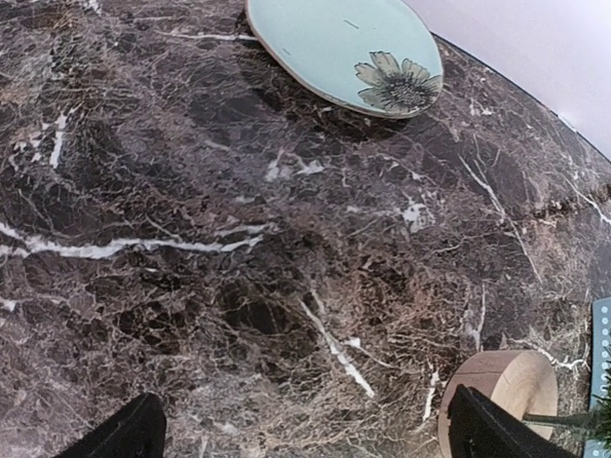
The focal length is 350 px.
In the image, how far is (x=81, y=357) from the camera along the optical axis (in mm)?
162

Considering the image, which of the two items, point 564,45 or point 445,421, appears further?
point 564,45

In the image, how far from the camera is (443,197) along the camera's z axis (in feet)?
0.950

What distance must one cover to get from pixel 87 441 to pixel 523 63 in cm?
57.9

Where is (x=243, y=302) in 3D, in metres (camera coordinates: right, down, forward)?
(-0.037, 0.044, 0.207)

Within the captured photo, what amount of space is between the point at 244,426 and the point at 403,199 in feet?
0.657

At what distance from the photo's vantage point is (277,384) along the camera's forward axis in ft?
0.659

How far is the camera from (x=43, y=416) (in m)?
0.143

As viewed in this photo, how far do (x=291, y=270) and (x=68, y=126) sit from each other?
0.584ft

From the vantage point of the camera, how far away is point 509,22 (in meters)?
0.345

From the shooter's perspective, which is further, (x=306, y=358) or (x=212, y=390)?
(x=306, y=358)

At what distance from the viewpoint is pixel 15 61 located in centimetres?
18.1

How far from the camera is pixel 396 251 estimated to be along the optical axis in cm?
25.7

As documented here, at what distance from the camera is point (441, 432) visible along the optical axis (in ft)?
0.760

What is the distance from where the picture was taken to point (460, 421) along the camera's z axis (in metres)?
0.084

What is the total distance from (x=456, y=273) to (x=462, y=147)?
12.9 cm

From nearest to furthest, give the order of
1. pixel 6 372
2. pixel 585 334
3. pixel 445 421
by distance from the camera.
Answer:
pixel 6 372, pixel 445 421, pixel 585 334

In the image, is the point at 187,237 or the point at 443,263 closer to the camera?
the point at 187,237

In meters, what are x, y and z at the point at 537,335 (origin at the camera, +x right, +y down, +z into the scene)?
(0.243, 0.110, 0.302)

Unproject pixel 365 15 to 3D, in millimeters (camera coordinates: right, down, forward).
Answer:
(60, -212, 304)

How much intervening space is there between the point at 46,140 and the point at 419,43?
341 millimetres

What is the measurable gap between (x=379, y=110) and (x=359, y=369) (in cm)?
18.9

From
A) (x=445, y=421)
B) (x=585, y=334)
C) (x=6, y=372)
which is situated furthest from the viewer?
(x=585, y=334)
